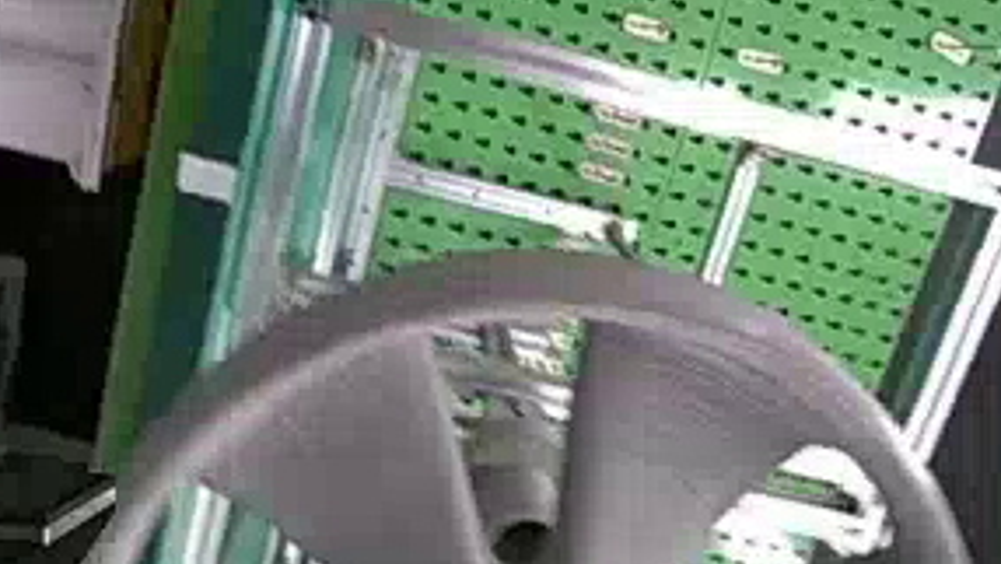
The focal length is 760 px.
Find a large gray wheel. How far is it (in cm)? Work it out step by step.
Location: (313, 432)
Edge pixels: (141, 446), (901, 446)
Size in the image = 901 - 141 = 760 px
Actual size ≈ 22.2 cm
Depth = focal length · actual size / size in the image = 760 · 22.2 / 760 = 22.2 cm
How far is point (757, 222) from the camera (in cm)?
130.3
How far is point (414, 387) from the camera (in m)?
0.23
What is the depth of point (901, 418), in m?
0.47
